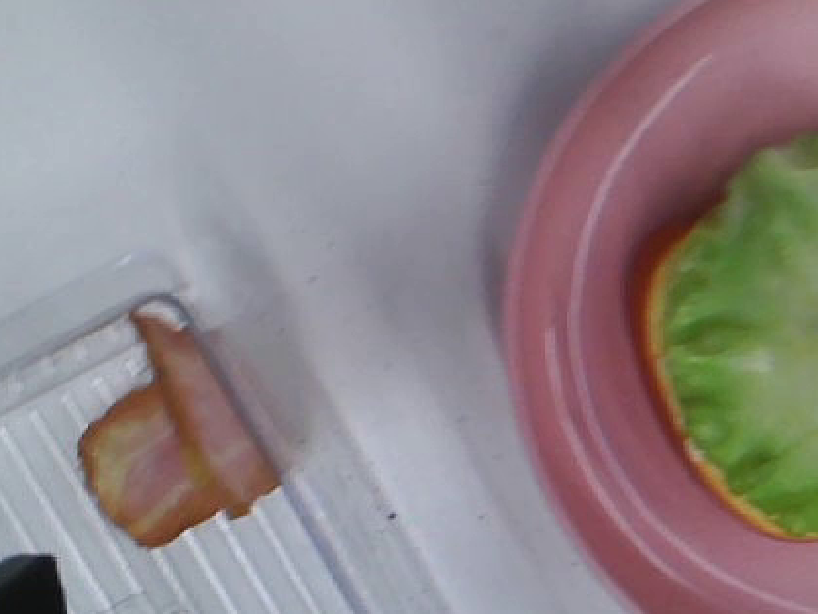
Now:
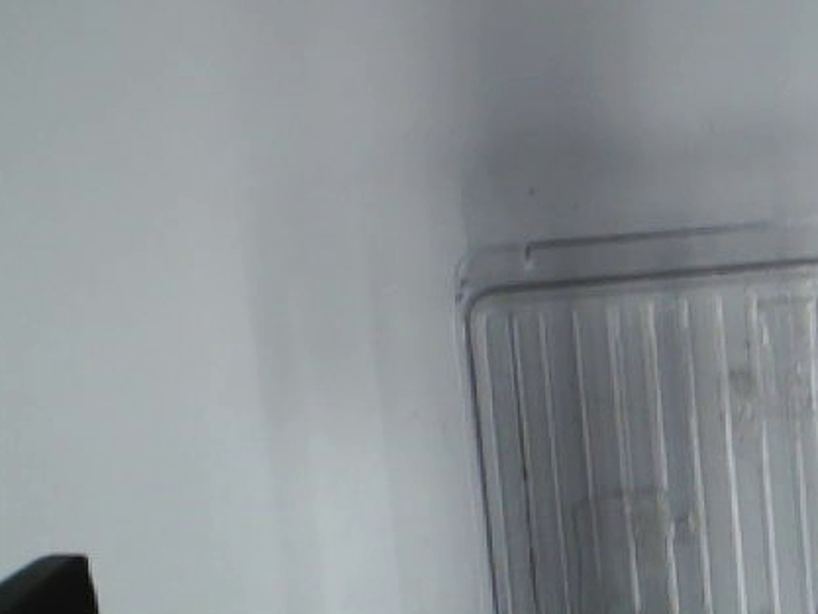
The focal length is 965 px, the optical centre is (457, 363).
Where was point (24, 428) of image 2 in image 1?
out of view
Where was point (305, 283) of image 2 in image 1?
out of view
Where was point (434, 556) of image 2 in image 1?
out of view
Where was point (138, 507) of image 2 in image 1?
out of view
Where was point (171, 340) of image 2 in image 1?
out of view
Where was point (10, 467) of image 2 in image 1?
out of view
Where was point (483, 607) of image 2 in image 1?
out of view
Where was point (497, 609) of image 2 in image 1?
out of view
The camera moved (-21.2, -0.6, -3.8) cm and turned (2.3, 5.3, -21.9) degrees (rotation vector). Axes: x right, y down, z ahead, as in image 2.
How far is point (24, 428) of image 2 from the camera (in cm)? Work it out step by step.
Match in image 1: out of view, so can't triangulate
Depth ≈ 31.1 cm
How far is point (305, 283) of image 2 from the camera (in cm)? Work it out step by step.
Match in image 1: out of view, so can't triangulate
Depth ≈ 31.1 cm
